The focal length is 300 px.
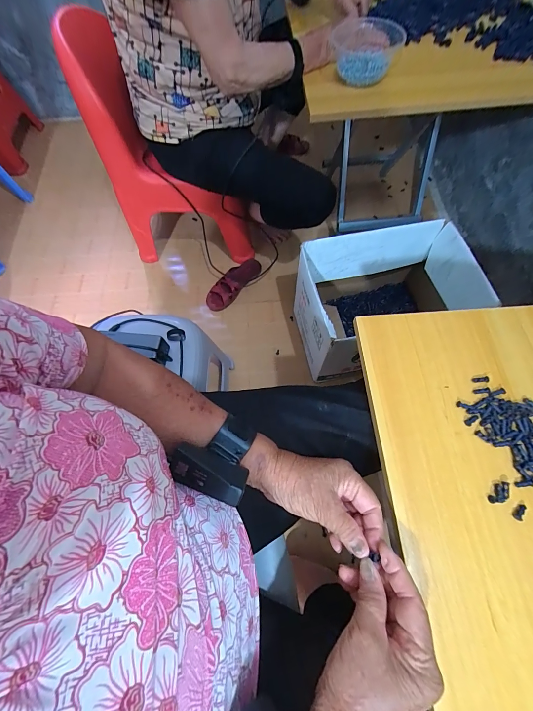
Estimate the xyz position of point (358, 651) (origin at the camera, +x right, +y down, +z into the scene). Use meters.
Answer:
(0.069, 0.221, 0.224)

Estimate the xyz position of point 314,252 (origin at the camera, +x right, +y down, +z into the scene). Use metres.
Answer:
(0.125, -0.268, 0.776)

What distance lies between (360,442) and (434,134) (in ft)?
3.40

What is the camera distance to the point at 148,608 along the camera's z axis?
15.9 centimetres

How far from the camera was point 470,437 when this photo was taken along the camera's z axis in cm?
33.1

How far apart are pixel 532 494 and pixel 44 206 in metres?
1.57

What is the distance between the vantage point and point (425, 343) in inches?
14.74

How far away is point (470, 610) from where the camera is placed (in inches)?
10.74

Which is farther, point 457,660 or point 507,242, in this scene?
point 507,242

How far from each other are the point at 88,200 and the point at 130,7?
32.94 inches

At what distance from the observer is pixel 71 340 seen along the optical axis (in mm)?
245

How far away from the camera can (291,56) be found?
590 millimetres

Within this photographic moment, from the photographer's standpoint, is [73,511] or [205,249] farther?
[205,249]

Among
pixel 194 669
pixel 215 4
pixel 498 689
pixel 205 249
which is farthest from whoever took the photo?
pixel 205 249

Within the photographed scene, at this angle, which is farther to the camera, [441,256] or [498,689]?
[441,256]

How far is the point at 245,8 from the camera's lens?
2.058 ft

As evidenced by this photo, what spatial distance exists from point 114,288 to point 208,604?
1.05 m

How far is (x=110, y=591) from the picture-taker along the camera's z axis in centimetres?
15.6

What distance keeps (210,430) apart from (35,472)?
0.523 feet

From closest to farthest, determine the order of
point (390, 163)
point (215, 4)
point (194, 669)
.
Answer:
point (194, 669), point (215, 4), point (390, 163)

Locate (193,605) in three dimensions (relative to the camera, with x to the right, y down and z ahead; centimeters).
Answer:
(-4.9, 16.9, 20.2)

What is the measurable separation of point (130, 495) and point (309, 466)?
17.7 centimetres

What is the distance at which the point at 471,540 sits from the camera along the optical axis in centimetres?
29.3
